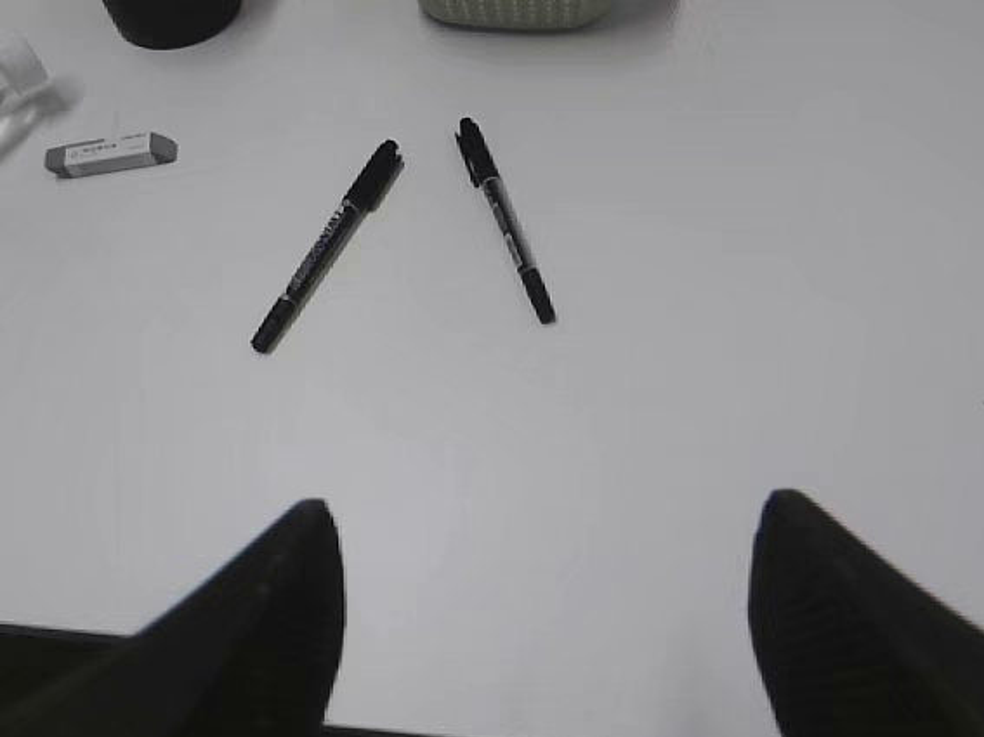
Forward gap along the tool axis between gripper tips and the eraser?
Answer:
The eraser is 36.2 centimeters ahead.
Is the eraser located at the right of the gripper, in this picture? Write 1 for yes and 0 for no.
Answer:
0
